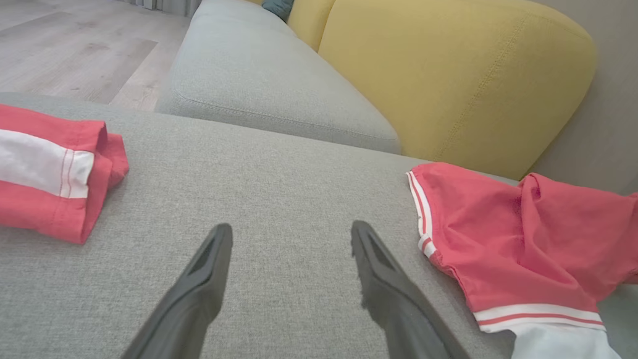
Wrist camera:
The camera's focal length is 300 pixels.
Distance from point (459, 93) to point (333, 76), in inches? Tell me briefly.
The straight-line distance between point (333, 76) and point (459, 93) is 16.6 inches.
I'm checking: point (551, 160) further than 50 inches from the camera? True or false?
false
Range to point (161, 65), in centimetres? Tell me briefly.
The camera is separated from point (161, 65) by 166.5 centimetres.
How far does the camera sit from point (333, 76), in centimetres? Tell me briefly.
In this image, the depth of point (333, 76) is roughly 99.8 centimetres.
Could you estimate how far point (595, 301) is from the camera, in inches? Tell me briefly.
From the viewpoint of this photo, point (595, 301) is 11.9 inches away.
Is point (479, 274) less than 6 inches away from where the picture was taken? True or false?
false
